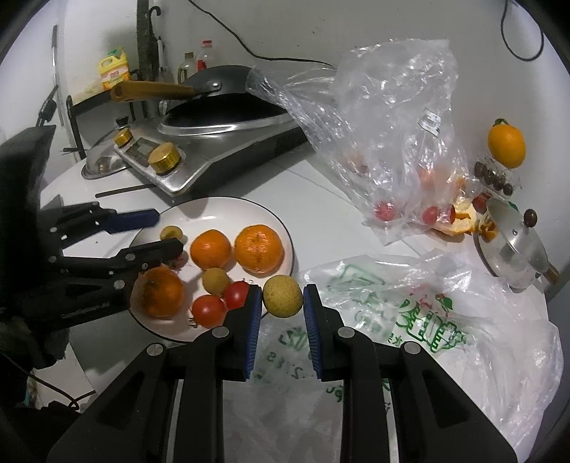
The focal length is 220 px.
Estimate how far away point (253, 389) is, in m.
0.138
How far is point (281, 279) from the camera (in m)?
0.123
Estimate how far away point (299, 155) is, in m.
0.417
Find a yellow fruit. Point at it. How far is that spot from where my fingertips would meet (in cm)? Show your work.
Where the fingertips would meet: pixel (283, 293), depth ≈ 12.9 cm
Yellow fruit: pixel (283, 295), depth ≈ 11.5 cm
Forward = object depth − fingertip depth = 11.5 − 12.9 = -1.4 cm
Right of the fingertips ≈ 0.0 cm
Down from the fingertips ≈ -0.3 cm
Straight-line distance = √(forward² + right² + down²) = √((-1.4)² + 0.0² + (-0.3)²) = 1.4 cm
